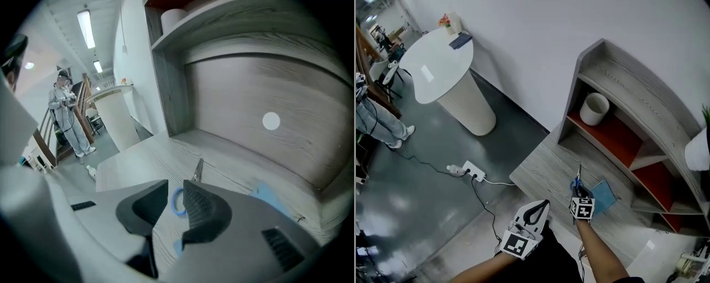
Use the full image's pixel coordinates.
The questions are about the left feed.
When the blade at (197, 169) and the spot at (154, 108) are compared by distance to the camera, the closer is the blade at (197, 169).
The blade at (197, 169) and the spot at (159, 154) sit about 13.2 cm from each other.
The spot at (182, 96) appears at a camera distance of 31.3 cm.
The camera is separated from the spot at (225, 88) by 21.0 cm.
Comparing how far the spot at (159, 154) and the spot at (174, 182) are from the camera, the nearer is the spot at (174, 182).
